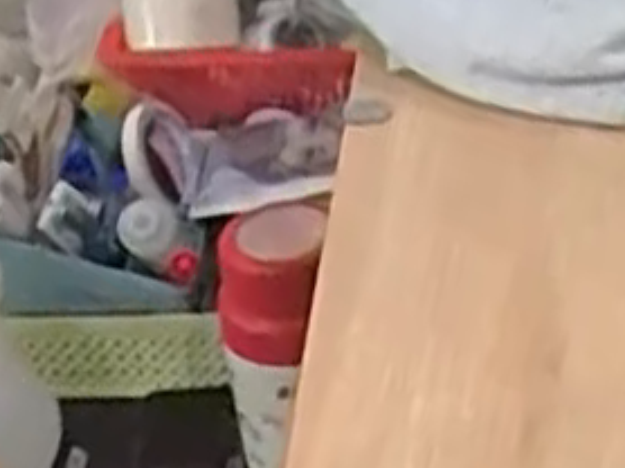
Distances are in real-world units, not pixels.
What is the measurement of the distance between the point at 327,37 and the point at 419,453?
2.432ft

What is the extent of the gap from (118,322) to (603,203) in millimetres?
520

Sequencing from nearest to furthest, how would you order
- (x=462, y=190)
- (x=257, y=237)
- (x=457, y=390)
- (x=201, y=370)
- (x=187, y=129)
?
(x=457, y=390) → (x=462, y=190) → (x=257, y=237) → (x=201, y=370) → (x=187, y=129)

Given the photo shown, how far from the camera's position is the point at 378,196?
27.07 inches

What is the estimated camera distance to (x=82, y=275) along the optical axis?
1.08 m

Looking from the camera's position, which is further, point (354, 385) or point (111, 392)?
point (111, 392)

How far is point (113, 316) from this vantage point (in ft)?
3.55

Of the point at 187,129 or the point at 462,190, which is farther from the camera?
the point at 187,129

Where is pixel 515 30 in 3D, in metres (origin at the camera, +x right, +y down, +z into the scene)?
(0.103, -0.103, 0.728)

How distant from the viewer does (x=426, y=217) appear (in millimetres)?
665

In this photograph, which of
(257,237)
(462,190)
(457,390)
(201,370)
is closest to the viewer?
(457,390)

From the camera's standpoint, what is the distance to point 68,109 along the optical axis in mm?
1184

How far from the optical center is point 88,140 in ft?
3.96

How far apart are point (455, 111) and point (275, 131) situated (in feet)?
1.58

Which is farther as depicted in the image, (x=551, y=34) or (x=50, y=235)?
(x=50, y=235)

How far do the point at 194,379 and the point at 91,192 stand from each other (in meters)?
0.17

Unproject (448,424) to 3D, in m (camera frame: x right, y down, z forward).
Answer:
(0.051, 0.072, 0.545)

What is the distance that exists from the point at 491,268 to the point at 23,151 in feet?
1.96

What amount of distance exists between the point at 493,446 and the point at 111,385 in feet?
2.09

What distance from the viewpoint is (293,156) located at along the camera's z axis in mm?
1146

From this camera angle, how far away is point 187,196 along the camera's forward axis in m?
1.17

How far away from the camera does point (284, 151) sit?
3.796ft

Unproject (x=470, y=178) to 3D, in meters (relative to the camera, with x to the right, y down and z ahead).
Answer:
(0.074, -0.026, 0.676)
